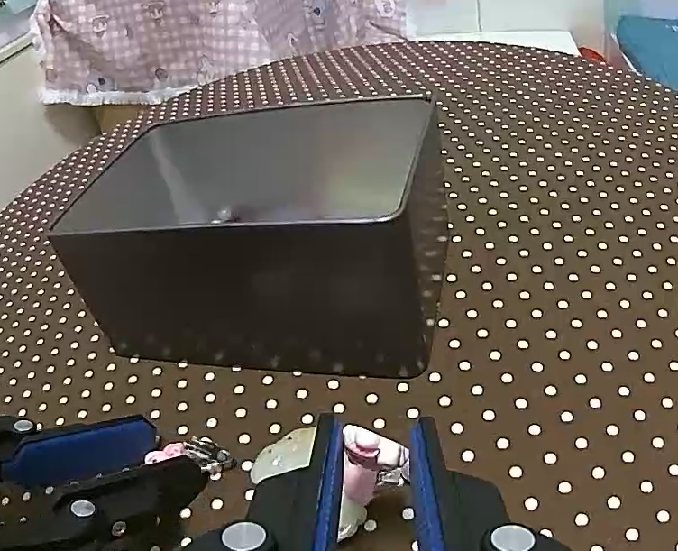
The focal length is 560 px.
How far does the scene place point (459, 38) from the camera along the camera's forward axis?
4.860ft

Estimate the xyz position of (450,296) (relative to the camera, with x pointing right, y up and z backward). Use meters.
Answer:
(0.045, -0.008, -0.223)

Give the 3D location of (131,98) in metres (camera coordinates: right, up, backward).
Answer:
(-0.446, 0.377, -1.091)

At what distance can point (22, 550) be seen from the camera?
105 mm

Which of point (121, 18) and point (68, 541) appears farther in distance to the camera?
point (121, 18)

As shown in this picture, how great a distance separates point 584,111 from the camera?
1.090 feet

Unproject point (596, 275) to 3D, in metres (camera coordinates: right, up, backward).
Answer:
(0.107, 0.001, -0.215)

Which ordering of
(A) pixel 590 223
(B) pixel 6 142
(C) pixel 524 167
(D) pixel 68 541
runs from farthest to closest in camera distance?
1. (B) pixel 6 142
2. (C) pixel 524 167
3. (A) pixel 590 223
4. (D) pixel 68 541

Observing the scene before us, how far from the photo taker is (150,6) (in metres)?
0.946

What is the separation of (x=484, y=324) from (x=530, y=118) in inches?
7.34

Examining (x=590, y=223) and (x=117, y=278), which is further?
(x=590, y=223)

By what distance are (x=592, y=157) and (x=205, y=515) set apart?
265 mm

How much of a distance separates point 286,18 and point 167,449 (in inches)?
42.72

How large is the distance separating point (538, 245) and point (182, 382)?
163 millimetres

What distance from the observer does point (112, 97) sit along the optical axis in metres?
1.093

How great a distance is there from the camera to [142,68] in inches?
41.00

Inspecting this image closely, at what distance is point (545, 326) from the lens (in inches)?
7.87

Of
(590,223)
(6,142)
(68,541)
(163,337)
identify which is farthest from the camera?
(6,142)

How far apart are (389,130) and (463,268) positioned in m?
0.067

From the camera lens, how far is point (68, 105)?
1.103 m

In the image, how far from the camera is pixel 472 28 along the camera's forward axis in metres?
1.495

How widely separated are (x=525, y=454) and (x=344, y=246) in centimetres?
8.5

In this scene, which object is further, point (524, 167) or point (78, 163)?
point (78, 163)
